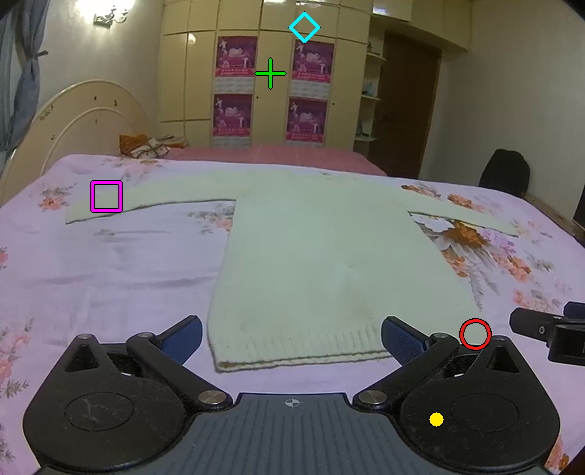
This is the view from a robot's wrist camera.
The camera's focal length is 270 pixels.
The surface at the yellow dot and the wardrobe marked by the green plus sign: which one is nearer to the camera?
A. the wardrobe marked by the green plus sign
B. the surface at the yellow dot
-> B
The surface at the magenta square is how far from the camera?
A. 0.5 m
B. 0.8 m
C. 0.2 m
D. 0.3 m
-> A
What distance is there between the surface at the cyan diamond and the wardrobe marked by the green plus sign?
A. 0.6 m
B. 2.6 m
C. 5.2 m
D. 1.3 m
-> A
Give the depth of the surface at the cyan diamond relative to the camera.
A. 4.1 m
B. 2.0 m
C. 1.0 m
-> B
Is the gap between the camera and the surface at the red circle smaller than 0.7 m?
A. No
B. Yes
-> B
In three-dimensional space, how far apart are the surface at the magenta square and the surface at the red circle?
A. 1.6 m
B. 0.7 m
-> B
